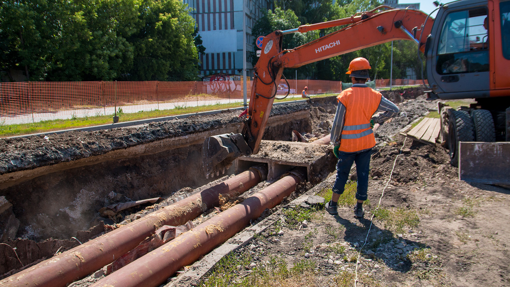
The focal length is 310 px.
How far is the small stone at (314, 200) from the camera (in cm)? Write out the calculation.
Edges: (304, 201), (324, 198)
Physical span ≈ 30.7 cm
Span in pixels = sqrt((324 - 304)^2 + (201 - 198)^2) = 20 px
Distance = focal length * physical span / span in pixels = 310 * 30.7 / 20 = 475.9 cm
